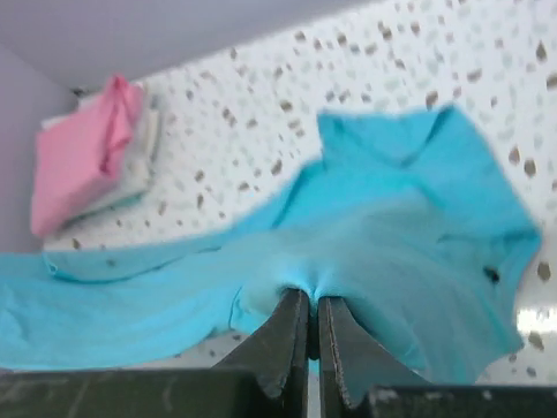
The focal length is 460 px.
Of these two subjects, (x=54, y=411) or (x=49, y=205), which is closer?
(x=54, y=411)

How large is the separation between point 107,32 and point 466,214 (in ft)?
2.311

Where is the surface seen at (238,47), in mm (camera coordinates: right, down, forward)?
(-67, -274, 799)

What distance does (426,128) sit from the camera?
1.810 feet

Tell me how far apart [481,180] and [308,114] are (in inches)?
10.81

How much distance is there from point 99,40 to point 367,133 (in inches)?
22.04

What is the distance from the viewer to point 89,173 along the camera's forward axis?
2.292 ft

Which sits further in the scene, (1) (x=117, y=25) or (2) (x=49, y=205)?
(1) (x=117, y=25)

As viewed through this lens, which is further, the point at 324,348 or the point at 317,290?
the point at 317,290

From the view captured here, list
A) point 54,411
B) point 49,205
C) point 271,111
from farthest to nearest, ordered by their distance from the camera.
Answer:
point 49,205, point 271,111, point 54,411

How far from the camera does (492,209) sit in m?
0.468

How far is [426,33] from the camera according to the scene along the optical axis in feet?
2.028

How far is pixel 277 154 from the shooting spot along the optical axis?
667 millimetres

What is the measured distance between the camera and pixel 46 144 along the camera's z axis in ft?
2.836

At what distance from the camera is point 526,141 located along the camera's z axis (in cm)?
49.5

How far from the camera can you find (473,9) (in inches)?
23.43

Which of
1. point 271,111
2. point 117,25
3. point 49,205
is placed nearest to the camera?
point 271,111

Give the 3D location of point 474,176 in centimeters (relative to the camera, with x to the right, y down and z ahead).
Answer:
(22.0, -3.6, 49.5)

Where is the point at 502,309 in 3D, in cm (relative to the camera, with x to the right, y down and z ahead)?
(22.1, 9.9, 42.3)

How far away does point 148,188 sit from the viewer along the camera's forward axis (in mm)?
778

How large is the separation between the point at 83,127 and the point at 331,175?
1.489ft

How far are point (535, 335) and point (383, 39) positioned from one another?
1.464ft

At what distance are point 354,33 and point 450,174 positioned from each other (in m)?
0.292
